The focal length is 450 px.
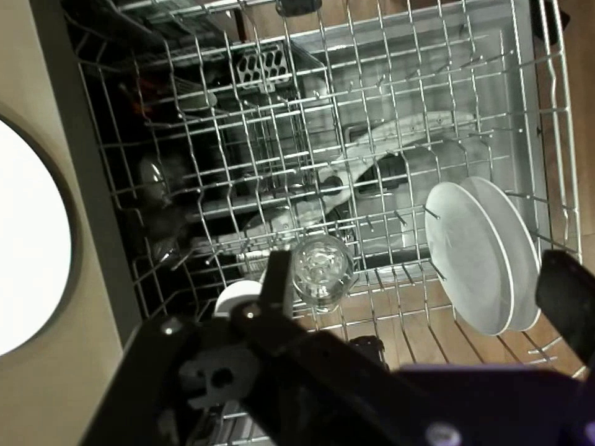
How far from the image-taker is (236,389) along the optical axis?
117 millimetres

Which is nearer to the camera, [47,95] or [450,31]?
[47,95]

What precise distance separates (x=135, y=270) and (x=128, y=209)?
0.249 feet

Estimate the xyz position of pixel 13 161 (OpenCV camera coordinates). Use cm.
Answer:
(-19.8, -4.3, 33.7)

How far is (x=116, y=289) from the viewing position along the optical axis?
36.8 centimetres

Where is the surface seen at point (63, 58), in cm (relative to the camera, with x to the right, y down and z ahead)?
(-17.5, -12.4, 35.8)

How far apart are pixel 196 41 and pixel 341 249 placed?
35.4cm

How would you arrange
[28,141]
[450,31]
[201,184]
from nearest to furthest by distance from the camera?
1. [28,141]
2. [201,184]
3. [450,31]

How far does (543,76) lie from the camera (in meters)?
1.16

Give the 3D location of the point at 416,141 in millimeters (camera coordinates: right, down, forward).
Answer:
(180, -123, 672)

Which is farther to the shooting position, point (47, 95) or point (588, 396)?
point (47, 95)

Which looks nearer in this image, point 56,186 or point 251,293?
point 56,186

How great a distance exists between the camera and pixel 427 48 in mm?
984

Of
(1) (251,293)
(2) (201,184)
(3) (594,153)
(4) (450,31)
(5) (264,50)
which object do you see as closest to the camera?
(1) (251,293)

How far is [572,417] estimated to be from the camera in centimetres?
7.3

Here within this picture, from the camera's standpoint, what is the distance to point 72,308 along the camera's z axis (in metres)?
0.36

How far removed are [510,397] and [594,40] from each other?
136.8cm

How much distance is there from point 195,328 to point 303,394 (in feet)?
0.11

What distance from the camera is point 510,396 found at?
86 millimetres

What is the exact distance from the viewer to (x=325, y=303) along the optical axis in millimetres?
550

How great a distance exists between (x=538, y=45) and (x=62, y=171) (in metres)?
1.16

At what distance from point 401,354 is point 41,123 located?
1205 mm

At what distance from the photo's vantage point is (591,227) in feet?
3.98
